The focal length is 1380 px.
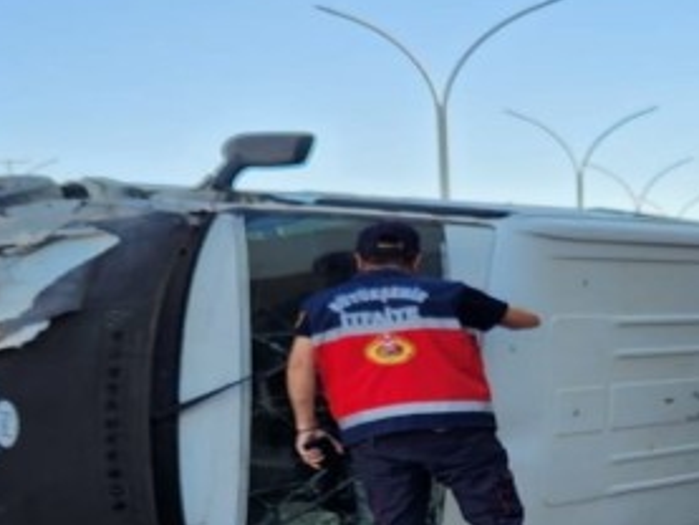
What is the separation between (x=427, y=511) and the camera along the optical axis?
4.93 meters

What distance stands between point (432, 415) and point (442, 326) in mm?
302

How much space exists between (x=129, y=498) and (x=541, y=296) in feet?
5.46

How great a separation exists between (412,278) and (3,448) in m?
1.50

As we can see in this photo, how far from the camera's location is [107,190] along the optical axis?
5292 millimetres

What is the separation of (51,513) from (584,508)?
202cm

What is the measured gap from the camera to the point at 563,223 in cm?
526

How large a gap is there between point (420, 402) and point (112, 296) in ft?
3.62

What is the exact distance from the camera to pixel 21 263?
4868mm

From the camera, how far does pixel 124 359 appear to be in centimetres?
473

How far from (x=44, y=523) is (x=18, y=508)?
10 centimetres

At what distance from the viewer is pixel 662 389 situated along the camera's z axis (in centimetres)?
551

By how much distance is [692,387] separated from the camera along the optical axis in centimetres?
566

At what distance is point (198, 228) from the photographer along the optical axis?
4.84 m

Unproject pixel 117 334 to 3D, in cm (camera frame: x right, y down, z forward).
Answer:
(-78, 25, 473)

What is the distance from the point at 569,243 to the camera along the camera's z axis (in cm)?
524

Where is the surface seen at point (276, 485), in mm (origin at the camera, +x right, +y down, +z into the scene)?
(-263, 806, 4966)

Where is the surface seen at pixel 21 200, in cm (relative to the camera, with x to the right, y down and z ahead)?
(-118, -22, 513)
